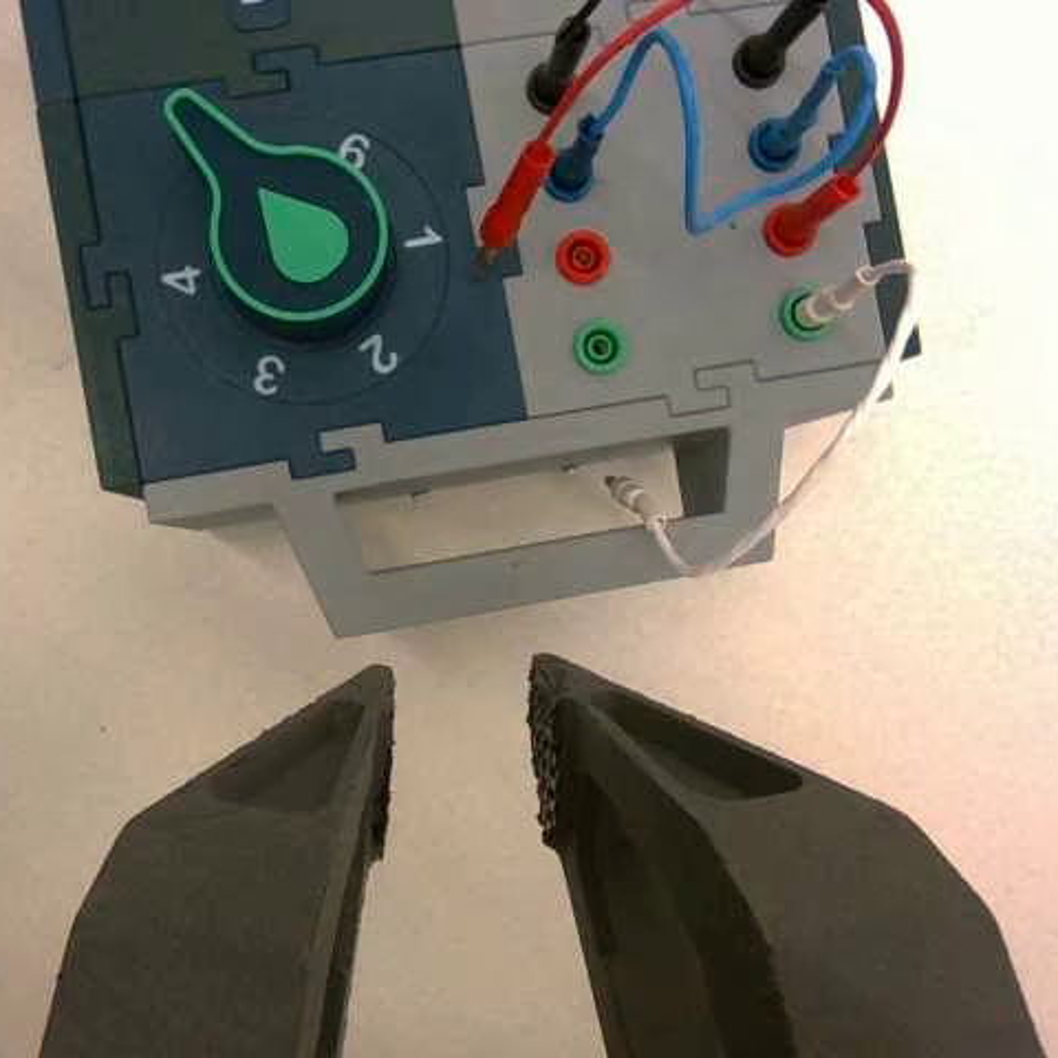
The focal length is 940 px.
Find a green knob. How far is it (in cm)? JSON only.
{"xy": [300, 230], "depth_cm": 21.5}
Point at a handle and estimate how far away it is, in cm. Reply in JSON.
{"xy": [516, 560], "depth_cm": 23.6}
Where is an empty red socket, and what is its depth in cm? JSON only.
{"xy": [585, 258], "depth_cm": 23.9}
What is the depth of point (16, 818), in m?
0.31
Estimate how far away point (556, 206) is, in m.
0.24
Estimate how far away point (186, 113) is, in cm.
21.6
